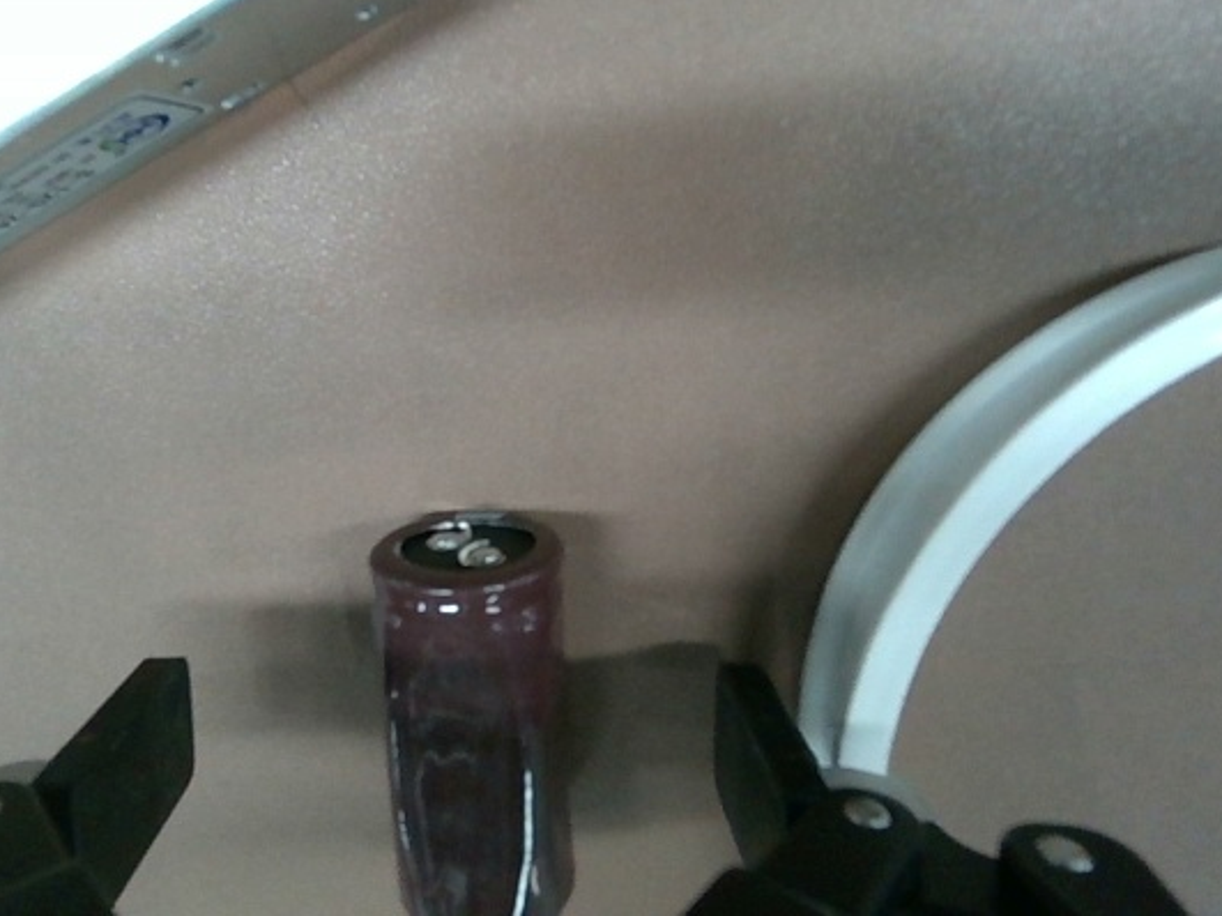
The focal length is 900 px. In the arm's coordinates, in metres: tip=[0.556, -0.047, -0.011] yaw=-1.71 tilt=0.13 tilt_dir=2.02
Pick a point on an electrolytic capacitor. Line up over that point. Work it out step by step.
Electrolytic capacitor: at (468, 611)
Going straight down, the gripper lands at: (453, 710)
Offset right in the image: about 0.009 m
Offset up in the image: about 0.033 m
Image right, in the arm's axes = (cos(yaw), sin(yaw)) = (cos(-1.71), sin(-1.71)) = (-0.139, -0.990)
Image up, in the arm's axes = (-sin(yaw), cos(yaw)) = (0.990, -0.139)
Move = offset right * image right + offset up * image up = 0.009 * (-0.139, -0.990) + 0.033 * (0.990, -0.139) = (0.031, -0.013) m
Goal = tip + move = (0.556, -0.047) + (0.031, -0.013) = (0.587, -0.060) m
Distance to move = sqrt(0.031^2 + (-0.013)^2) = 0.034 m
Already lined up (within 0.02 m)? 0.034 >= 0.02, so no
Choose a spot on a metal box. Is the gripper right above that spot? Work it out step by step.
Metal box: at (19, 1)
Going straight down, the gripper lands at: (453, 710)
Offset right in the image: about -0.040 m
Offset up in the image: about 0.116 m
Image right, in the arm's axes = (cos(yaw), sin(yaw)) = (cos(-1.71), sin(-1.71)) = (-0.139, -0.990)
Image up, in the arm's axes = (-sin(yaw), cos(yaw)) = (0.990, -0.139)
Move = offset right * image right + offset up * image up = -0.040 * (-0.139, -0.990) + 0.116 * (0.990, -0.139) = (0.120, 0.023) m
Goal = tip + move = (0.556, -0.047) + (0.120, 0.023) = (0.676, -0.024) m
Distance to move = sqrt(0.120^2 + 0.023^2) = 0.122 m
Lined up (within 0.02 m)? 0.122 >= 0.02, so no
